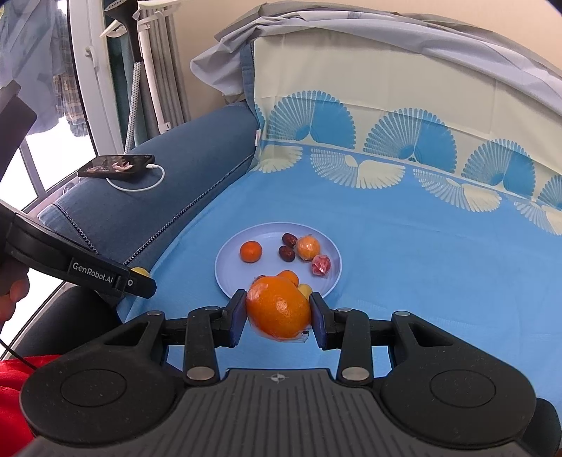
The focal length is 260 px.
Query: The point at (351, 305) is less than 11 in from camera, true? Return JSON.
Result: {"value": false}
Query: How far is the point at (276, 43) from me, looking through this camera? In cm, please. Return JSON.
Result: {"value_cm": 62.1}
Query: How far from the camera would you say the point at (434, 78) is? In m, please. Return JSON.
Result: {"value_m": 0.510}
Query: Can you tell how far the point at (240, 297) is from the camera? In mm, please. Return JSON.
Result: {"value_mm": 124}
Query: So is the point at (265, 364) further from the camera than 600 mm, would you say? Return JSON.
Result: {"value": false}
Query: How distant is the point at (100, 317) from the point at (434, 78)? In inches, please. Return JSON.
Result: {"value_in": 35.0}
